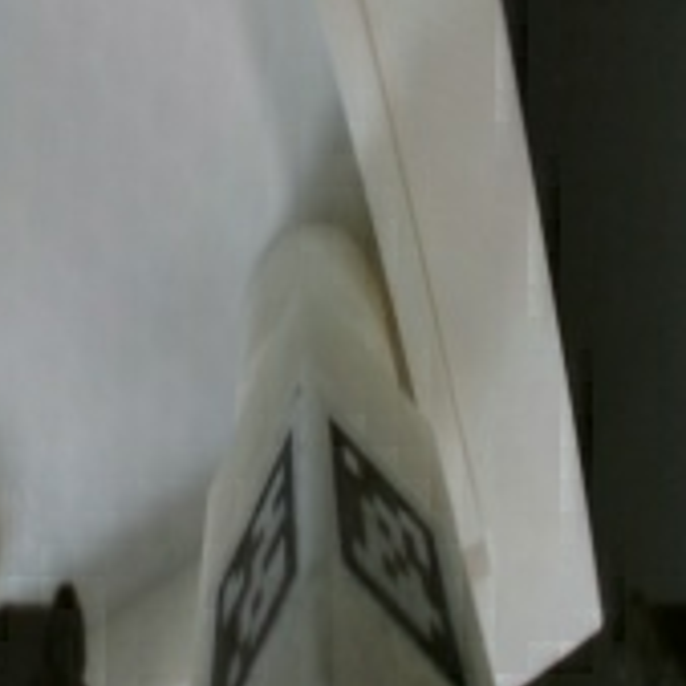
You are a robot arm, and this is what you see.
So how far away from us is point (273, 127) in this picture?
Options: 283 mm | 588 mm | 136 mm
136 mm
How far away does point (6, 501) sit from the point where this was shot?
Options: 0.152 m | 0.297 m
0.152 m
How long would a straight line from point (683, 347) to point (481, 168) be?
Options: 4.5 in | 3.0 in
3.0 in
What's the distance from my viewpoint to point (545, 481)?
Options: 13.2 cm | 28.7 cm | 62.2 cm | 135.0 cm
13.2 cm
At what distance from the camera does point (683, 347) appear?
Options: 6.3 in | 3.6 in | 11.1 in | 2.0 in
6.3 in
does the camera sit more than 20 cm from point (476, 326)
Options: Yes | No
No
